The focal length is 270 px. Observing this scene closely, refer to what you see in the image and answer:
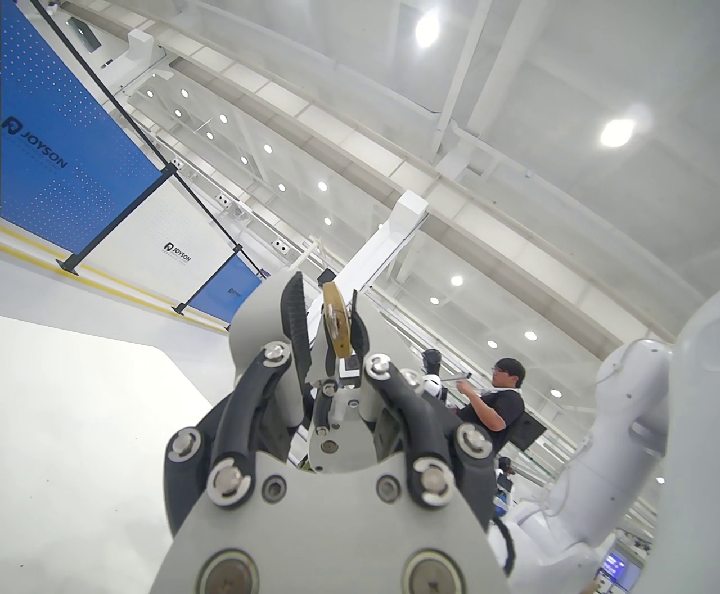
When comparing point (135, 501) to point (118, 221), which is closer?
point (135, 501)

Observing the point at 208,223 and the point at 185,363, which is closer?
the point at 185,363

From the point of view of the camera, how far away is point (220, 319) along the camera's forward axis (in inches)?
179.46

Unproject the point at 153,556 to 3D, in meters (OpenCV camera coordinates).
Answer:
(-0.190, 0.262, 0.248)

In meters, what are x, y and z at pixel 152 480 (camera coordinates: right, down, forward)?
(-0.242, 0.232, 0.328)

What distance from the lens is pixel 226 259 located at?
11.453 feet

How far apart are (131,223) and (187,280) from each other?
1070 mm

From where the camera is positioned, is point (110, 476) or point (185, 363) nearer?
point (110, 476)

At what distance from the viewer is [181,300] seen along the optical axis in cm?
335.0

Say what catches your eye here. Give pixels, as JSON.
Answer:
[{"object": "flat brass key", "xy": [337, 326]}]

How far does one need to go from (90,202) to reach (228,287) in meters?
2.139

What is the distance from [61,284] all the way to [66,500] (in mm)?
2219

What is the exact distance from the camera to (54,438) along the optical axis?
266 millimetres

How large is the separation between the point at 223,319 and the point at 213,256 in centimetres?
140.9

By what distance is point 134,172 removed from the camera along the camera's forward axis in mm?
1939

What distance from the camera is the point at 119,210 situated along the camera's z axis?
2.027 m

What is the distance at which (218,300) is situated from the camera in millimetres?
3905

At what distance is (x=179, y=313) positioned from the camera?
3.282 metres
